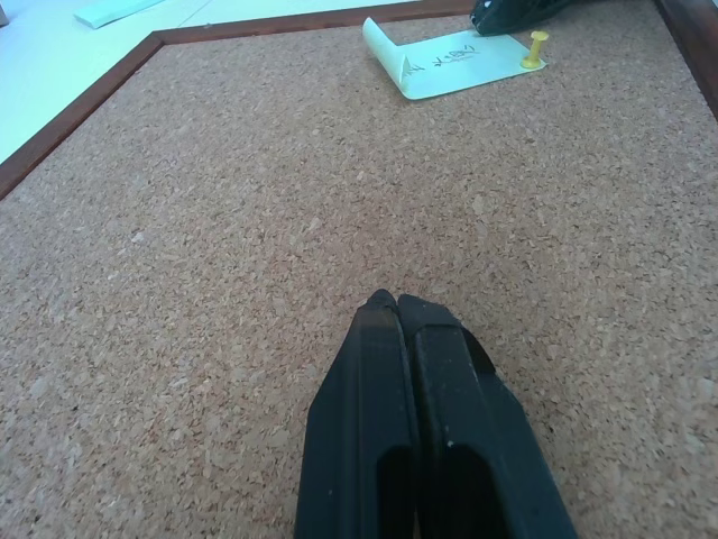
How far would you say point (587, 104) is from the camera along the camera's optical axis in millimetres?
152

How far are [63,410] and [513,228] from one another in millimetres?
124

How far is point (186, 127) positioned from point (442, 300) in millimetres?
143

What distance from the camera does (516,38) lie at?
19.2 cm

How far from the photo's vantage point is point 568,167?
0.434ft

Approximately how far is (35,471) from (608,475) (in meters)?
0.12

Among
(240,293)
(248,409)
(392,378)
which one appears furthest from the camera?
(240,293)

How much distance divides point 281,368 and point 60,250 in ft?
0.32

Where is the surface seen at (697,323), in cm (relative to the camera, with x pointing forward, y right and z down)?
(9.4, 7.3, 1.1)

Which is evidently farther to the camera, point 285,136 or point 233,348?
point 285,136

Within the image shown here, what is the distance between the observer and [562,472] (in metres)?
0.08

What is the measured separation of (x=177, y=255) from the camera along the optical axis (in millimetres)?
136

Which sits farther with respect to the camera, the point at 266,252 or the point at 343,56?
the point at 343,56

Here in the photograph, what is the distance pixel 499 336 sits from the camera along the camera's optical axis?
10.0cm

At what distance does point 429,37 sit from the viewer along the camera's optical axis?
8.17 inches

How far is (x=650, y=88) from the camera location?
0.15m

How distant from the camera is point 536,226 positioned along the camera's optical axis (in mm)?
119

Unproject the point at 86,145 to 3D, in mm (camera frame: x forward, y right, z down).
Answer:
(195, -123, -57)

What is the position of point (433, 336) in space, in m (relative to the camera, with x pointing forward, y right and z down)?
(0.080, 0.013, 0.012)

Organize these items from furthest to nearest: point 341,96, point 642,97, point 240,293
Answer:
point 341,96
point 642,97
point 240,293

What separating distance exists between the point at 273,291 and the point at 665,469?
9.4cm

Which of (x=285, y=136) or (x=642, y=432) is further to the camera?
(x=285, y=136)
